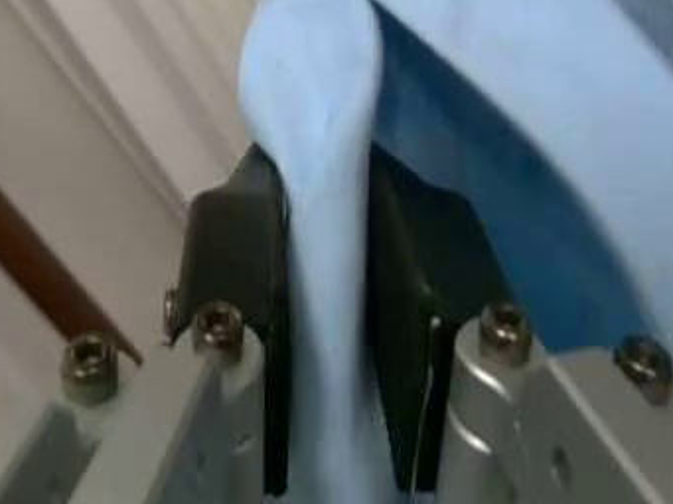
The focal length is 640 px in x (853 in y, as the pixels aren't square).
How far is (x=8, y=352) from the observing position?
2.375 ft

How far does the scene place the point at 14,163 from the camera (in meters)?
0.810

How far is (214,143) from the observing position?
1.138m

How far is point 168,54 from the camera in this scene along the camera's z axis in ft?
3.414

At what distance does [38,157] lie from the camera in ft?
2.801

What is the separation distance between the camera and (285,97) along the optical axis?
132 millimetres

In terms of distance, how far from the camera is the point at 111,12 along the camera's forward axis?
987mm
